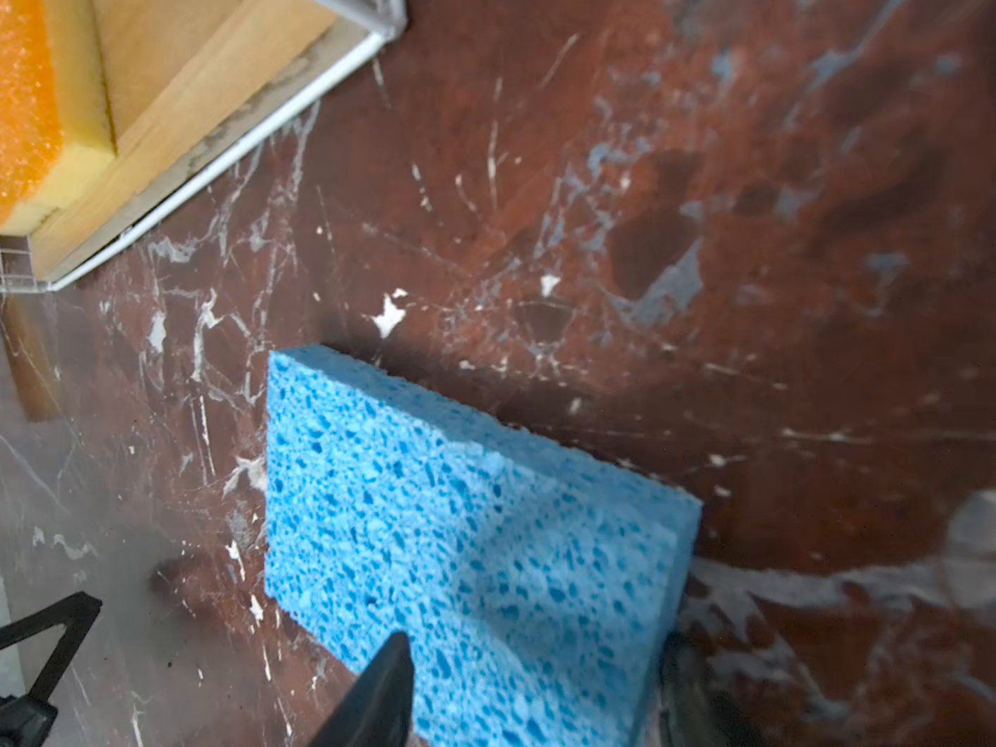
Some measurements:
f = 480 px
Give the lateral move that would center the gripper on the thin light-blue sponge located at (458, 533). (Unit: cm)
Just about 1.4 cm to the left.
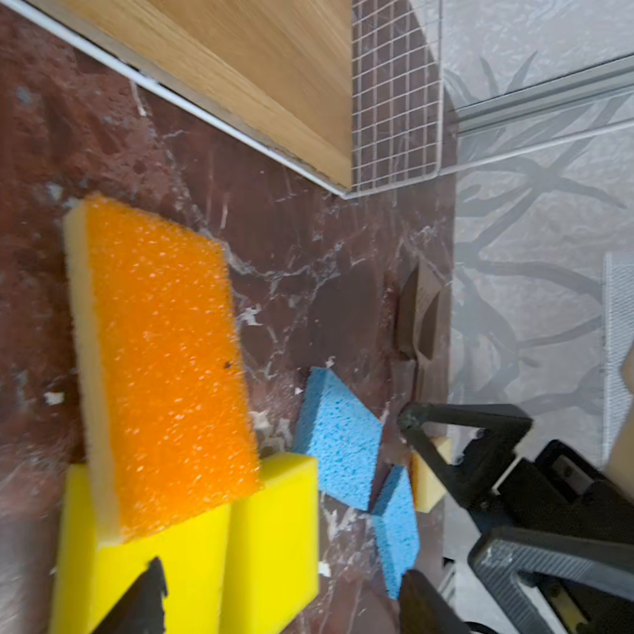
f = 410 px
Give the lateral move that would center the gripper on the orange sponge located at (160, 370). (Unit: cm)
Just about 4.4 cm to the left.
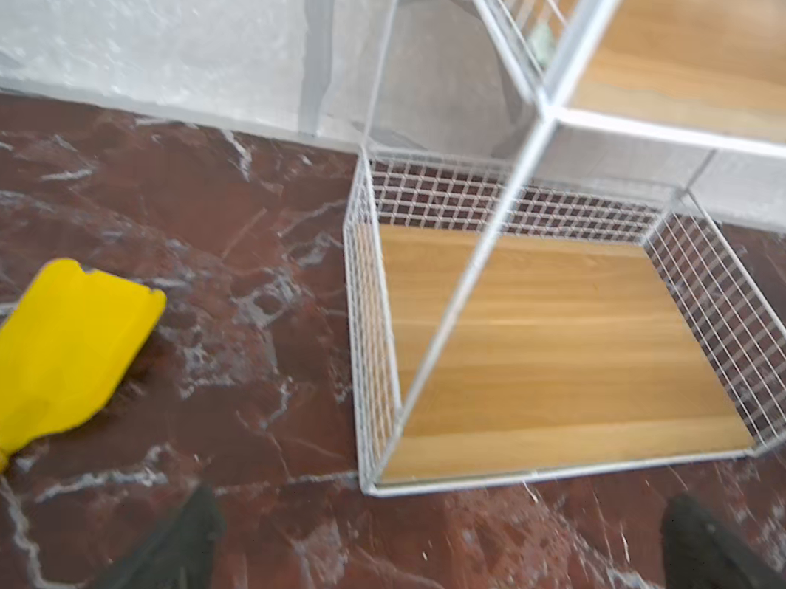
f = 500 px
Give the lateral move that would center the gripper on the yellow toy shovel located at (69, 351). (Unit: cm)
Just about 20.1 cm to the left.
